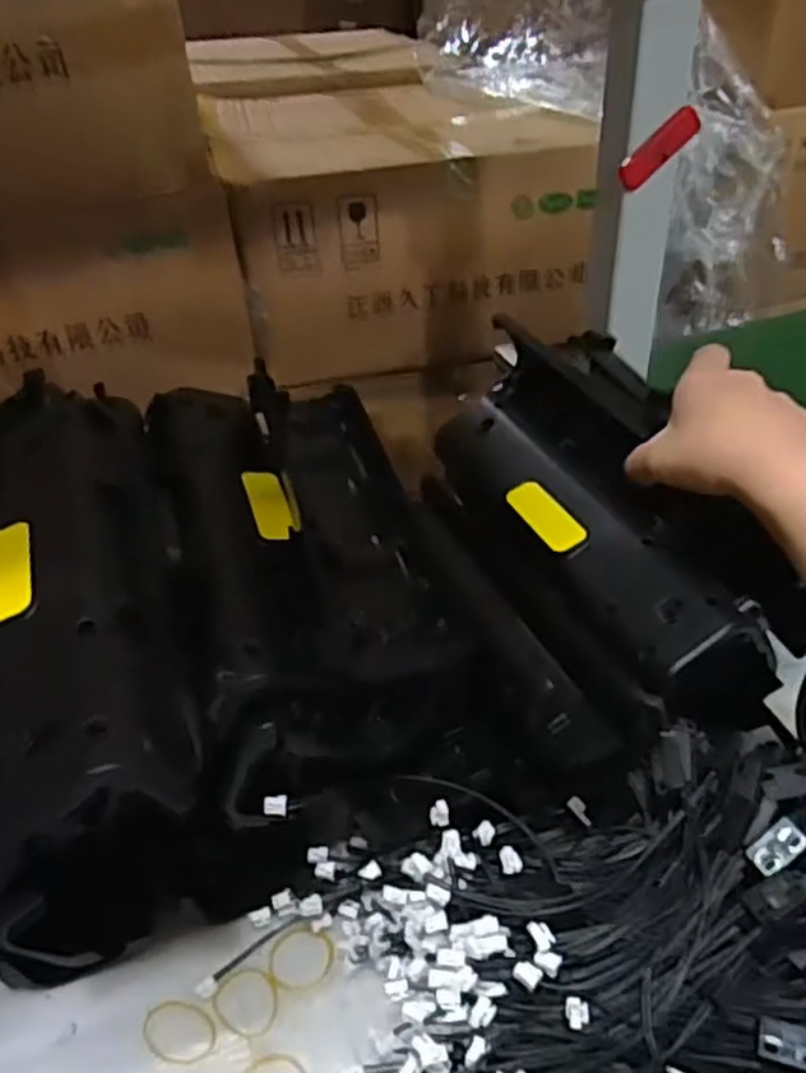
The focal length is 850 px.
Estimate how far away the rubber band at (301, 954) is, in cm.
40.6
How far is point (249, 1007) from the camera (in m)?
0.39
